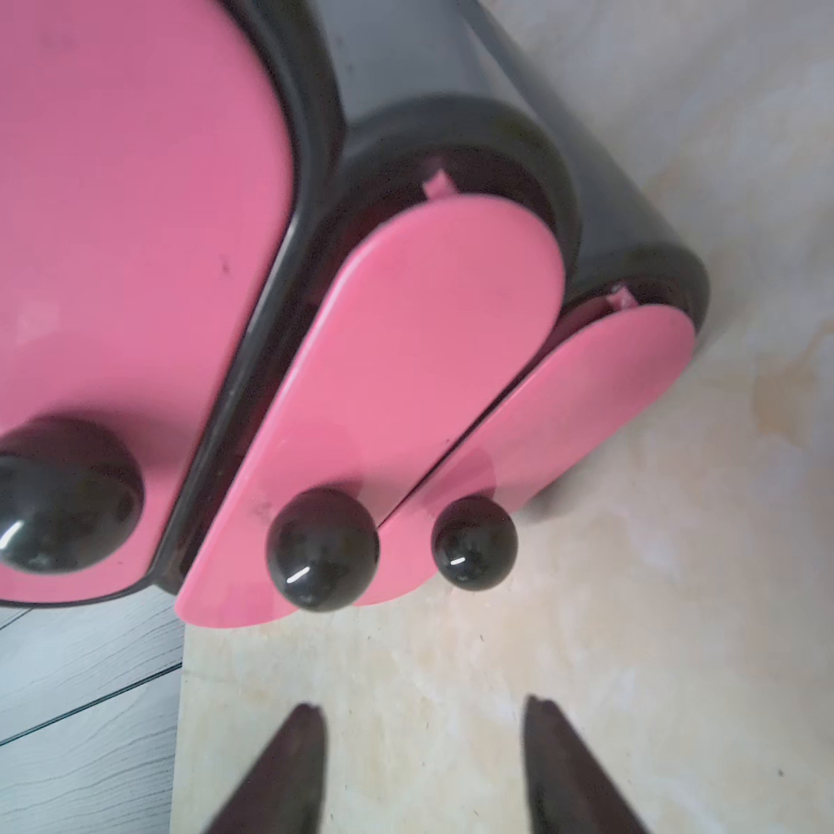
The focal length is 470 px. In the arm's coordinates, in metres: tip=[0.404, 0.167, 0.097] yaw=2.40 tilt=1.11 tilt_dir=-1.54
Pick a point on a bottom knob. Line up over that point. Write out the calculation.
Bottom knob: at (321, 534)
Spot straight below the gripper: (649, 660)
Gap right in the picture ≈ -0.024 m
Gap up in the picture ≈ 0.032 m
Picture right, in the arm's axes = (cos(yaw), sin(yaw)) = (cos(2.40), sin(2.40)) = (-0.737, 0.675)
Picture up, in the arm's axes = (-sin(yaw), cos(yaw)) = (-0.675, -0.737)
Move = gap right × picture right + gap up × picture up = -0.024 × (-0.737, 0.675) + 0.032 × (-0.675, -0.737) = (-0.004, -0.040) m
New position = tip + move = (0.404, 0.167) + (-0.004, -0.040) = (0.400, 0.127) m
Distance to move = √((-0.004)² + (-0.040)²) = 0.040 m
Lined up already (within 0.02 m)? 0.040 ≥ 0.02, so no
